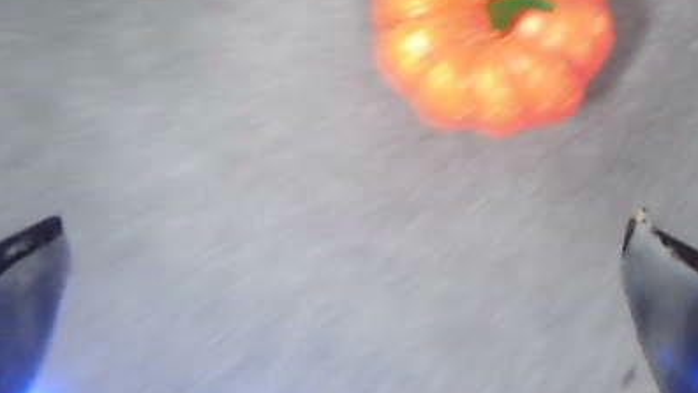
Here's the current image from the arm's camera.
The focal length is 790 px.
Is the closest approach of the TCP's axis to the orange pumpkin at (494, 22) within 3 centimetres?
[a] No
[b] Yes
a
